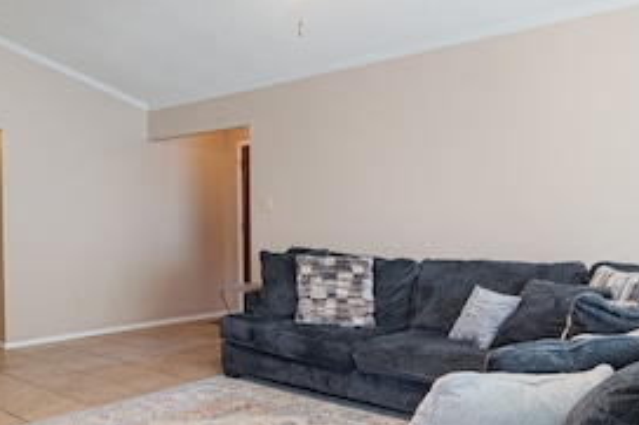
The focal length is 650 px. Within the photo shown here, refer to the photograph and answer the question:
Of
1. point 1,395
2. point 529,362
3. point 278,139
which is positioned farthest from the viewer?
point 278,139

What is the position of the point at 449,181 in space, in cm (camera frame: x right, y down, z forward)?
(81, -20, 463)

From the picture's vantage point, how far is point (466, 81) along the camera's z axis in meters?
4.54

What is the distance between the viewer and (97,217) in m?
5.86

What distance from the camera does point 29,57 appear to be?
528 cm

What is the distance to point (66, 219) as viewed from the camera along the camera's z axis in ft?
18.3

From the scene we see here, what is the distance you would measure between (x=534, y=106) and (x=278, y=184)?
203 centimetres

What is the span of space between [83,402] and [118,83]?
10.6 feet

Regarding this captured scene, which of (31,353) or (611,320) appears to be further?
(31,353)

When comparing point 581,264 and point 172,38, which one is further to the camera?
point 172,38

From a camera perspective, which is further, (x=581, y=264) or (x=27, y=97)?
(x=27, y=97)

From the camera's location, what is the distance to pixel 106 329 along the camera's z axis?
591 centimetres

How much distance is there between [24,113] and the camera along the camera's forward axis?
5236mm

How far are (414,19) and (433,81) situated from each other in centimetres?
48

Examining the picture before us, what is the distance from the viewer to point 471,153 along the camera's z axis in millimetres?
4538

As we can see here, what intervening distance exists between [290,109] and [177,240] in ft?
7.04

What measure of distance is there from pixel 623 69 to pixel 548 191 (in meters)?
0.76

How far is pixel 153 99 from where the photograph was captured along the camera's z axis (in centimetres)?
613

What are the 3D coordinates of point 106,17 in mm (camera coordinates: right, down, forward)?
(-1565, -1423, 4536)

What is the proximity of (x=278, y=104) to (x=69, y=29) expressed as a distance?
1.79 meters

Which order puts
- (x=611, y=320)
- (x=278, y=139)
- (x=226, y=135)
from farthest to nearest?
(x=226, y=135) → (x=278, y=139) → (x=611, y=320)

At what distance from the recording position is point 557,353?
1.69m

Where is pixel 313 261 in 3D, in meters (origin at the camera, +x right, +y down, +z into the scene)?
(-0.08, 0.35, 4.54)
